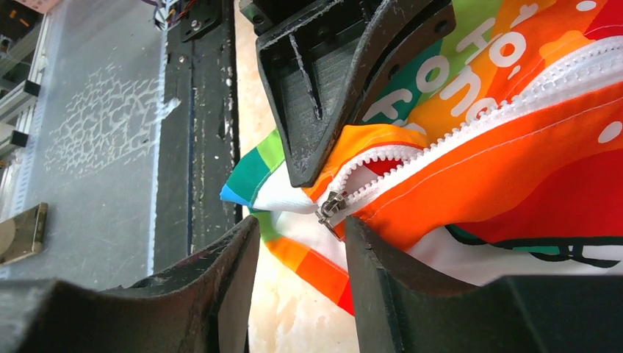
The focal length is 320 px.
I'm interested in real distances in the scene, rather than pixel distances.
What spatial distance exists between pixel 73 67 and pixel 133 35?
18.5 cm

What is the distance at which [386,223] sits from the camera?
0.14 meters

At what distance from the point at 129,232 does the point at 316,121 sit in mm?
329

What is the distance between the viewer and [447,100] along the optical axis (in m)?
0.20

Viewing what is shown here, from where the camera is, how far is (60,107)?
581mm

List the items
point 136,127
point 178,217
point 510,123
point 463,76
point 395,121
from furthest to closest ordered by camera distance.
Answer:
1. point 136,127
2. point 178,217
3. point 395,121
4. point 463,76
5. point 510,123

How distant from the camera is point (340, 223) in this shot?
0.15 m

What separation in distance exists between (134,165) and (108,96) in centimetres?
17.0

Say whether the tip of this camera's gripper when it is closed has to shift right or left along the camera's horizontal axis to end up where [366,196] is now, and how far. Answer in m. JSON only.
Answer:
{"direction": "right", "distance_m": 0.028}

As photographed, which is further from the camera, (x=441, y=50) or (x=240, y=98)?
(x=240, y=98)

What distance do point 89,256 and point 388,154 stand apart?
435mm

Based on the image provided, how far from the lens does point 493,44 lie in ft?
0.63

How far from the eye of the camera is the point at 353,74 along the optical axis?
151 millimetres

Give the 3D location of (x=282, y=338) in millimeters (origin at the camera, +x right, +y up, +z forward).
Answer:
(-24, -131, 258)

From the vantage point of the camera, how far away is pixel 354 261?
122 mm

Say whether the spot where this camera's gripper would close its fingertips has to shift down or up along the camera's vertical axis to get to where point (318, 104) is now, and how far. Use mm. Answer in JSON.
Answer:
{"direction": "up", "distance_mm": 58}

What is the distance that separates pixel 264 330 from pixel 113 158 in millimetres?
338

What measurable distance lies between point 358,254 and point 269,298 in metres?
0.19

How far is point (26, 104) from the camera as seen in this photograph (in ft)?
2.14

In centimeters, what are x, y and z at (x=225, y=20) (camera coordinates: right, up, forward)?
(-11.3, 20.7, 41.4)

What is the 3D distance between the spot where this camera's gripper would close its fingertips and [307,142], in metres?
0.04

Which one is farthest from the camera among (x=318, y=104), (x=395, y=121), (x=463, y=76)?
(x=395, y=121)

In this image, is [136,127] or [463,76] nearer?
[463,76]

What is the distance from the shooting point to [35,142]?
591 mm

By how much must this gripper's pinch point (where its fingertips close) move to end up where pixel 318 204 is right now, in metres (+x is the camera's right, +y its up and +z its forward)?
(0.007, 0.007, 0.014)

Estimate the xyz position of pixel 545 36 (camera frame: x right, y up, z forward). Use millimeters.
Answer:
(129, 78, 173)

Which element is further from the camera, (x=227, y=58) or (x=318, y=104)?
(x=227, y=58)
